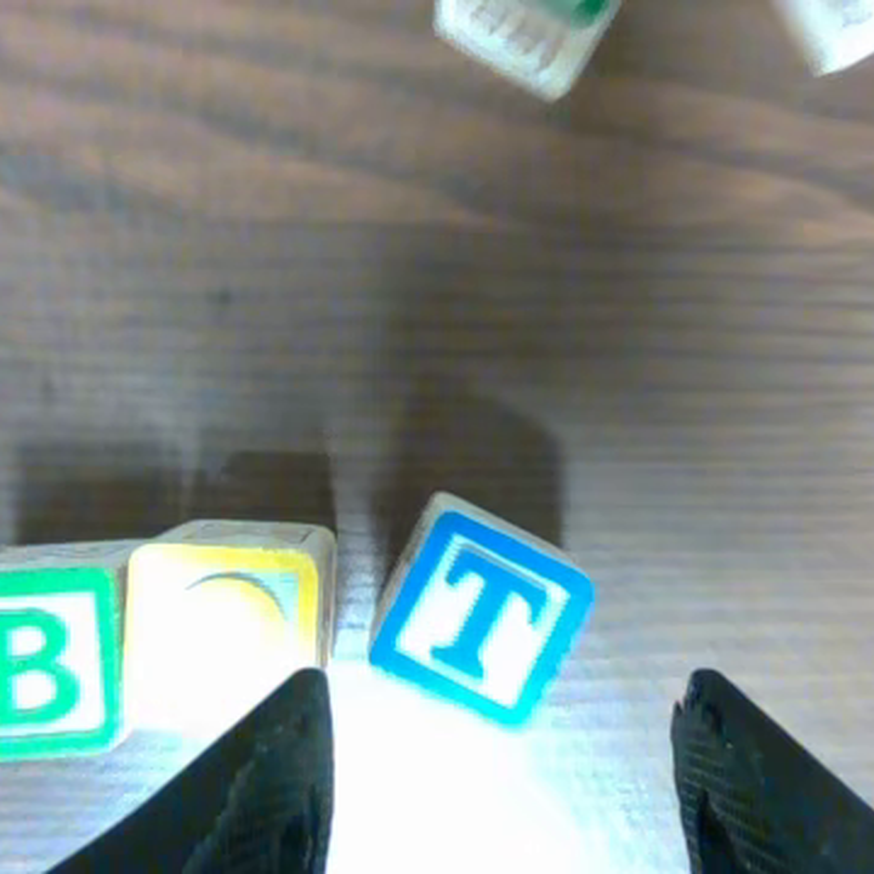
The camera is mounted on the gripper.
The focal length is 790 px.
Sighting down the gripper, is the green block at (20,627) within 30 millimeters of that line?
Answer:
No.
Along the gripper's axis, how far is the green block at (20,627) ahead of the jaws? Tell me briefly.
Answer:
The green block at (20,627): 29 millimeters.
